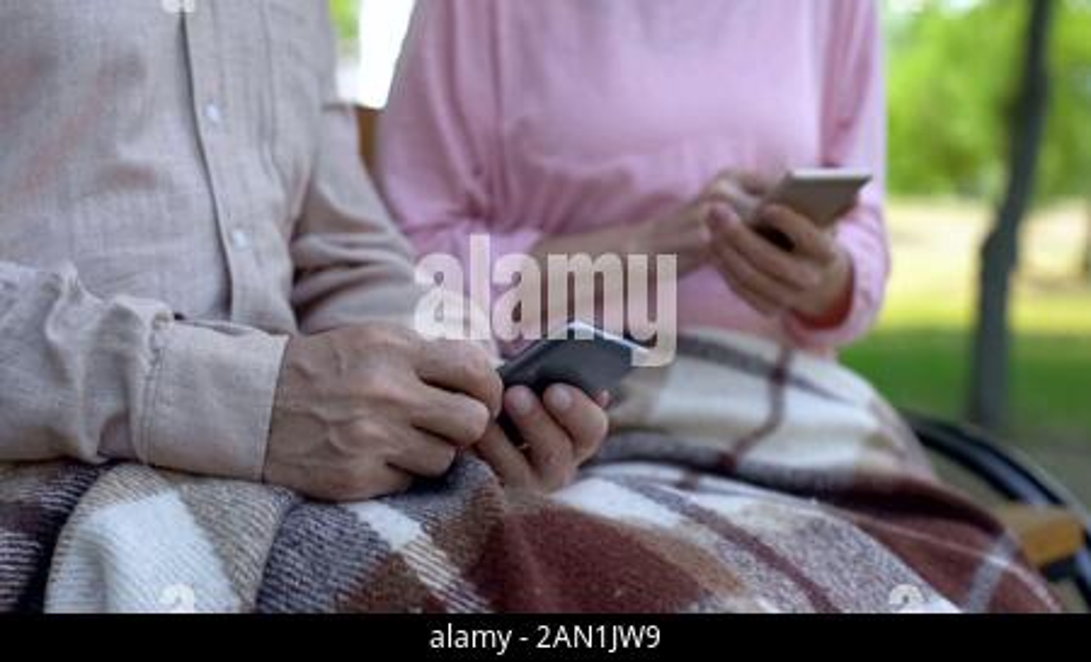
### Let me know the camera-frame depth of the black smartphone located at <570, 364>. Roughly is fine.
around 127 cm

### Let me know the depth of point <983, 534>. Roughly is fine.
around 149 cm

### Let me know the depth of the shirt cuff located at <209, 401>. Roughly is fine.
around 121 cm

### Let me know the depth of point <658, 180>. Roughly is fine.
around 162 cm

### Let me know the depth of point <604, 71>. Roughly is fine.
around 162 cm

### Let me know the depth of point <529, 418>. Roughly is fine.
around 130 cm

